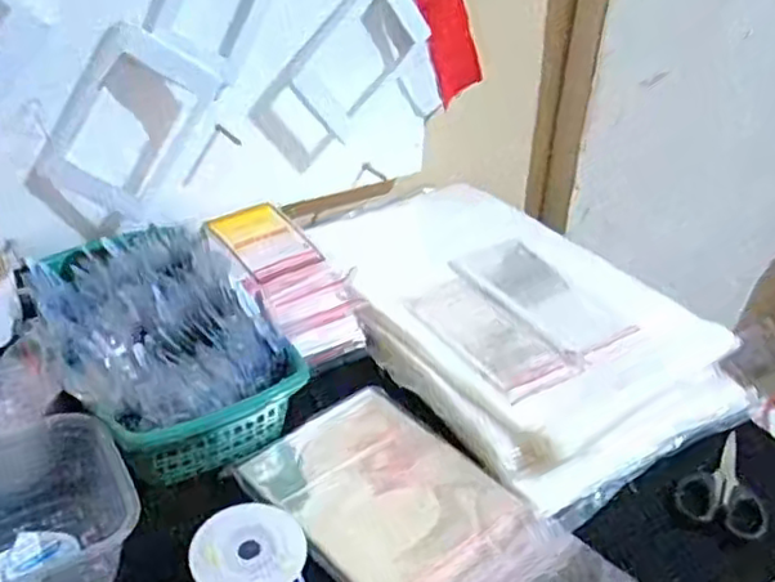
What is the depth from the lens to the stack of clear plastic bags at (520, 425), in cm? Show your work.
Opposite edges: (316, 227), (607, 502)
True size across the view ≈ 35.6 cm
Size in the image = sqrt((607 - 316)^2 + (502 - 227)^2) = 400 px
Focal length ≈ 800 px
Distance = focal length * true size / size in the image = 800 * 35.6 / 400 = 71.2 cm
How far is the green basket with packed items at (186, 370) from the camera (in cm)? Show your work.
Opposite edges: (72, 248), (238, 462)
True size across the view ≈ 20.6 cm
Size in the image = sqrt((238 - 72)^2 + (462 - 248)^2) = 271 px
Distance = focal length * true size / size in the image = 800 * 20.6 / 271 = 60.8 cm
